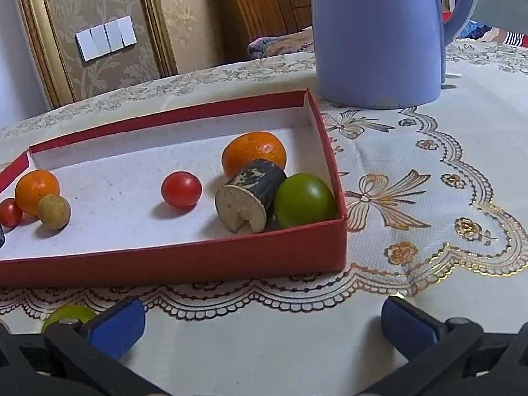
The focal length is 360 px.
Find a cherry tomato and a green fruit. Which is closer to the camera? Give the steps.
Cherry tomato: pixel (180, 190), depth ≈ 23.6 cm
Green fruit: pixel (303, 200), depth ≈ 19.1 cm
Comparison: 19.1 < 23.6
Closer: green fruit
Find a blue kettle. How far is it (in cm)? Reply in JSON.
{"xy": [382, 37], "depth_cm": 31.5}
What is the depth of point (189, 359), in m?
0.153
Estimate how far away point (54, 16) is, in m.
0.759
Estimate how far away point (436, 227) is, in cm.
19.2
